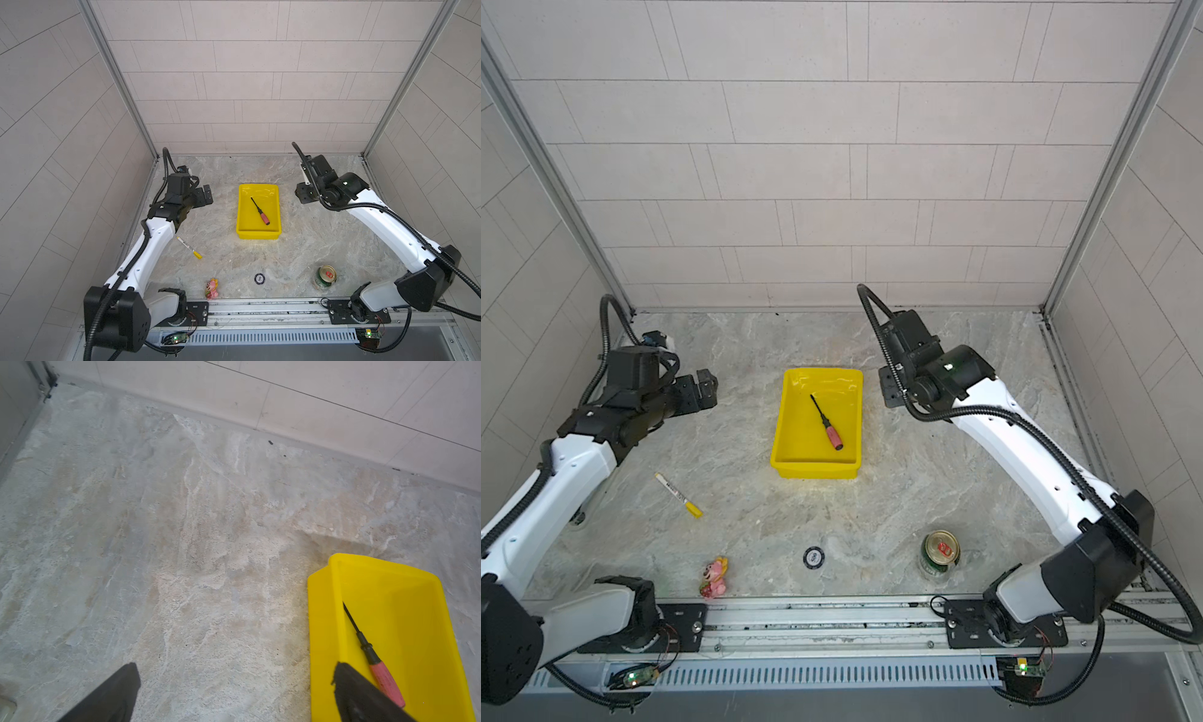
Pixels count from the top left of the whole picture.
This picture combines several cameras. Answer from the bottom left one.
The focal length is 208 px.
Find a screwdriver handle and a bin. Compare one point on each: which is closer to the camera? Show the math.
Screwdriver handle: pixel (385, 679), depth ≈ 29.4 cm
Bin: pixel (398, 590), depth ≈ 34.3 cm
Depths: 29.4 < 34.3
Closer: screwdriver handle
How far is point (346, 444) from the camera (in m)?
0.454
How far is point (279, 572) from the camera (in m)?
0.327
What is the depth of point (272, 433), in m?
0.438
